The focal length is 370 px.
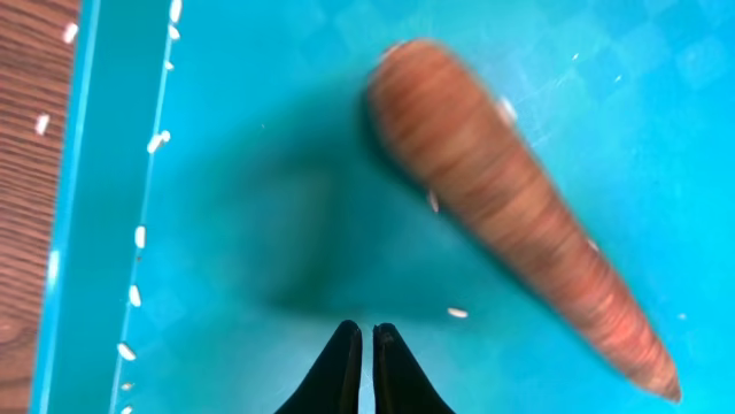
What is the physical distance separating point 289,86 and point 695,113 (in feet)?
0.392

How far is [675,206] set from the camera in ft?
0.365

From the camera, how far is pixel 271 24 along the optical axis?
110 mm

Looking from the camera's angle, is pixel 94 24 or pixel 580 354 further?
pixel 580 354

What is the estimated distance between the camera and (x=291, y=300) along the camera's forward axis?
0.118 metres

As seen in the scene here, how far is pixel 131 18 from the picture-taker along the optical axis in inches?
4.06

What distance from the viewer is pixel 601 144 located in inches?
4.32

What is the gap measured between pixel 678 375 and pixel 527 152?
86 millimetres

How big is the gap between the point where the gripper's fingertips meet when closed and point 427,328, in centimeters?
3.0

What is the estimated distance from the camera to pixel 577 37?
106 mm

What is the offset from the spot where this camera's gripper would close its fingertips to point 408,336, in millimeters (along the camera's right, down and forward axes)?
(13, 7, 23)

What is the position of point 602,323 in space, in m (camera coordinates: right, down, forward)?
(0.071, 0.035, 0.112)

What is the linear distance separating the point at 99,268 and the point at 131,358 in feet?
0.109

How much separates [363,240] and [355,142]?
30mm

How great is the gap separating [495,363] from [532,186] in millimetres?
57

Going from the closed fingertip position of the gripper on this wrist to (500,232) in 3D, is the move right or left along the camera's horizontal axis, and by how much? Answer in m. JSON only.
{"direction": "right", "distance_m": 0.040}

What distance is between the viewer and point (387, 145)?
0.112 m

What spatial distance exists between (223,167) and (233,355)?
61mm

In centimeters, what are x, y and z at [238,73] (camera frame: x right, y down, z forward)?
(-3.9, -4.1, 11.2)

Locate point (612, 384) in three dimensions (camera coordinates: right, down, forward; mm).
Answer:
(78, 56, 118)

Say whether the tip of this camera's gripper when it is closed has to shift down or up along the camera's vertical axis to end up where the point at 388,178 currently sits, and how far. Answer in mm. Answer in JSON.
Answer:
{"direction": "up", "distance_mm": 43}

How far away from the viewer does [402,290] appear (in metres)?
0.117

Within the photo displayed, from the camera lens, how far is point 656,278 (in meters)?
0.114
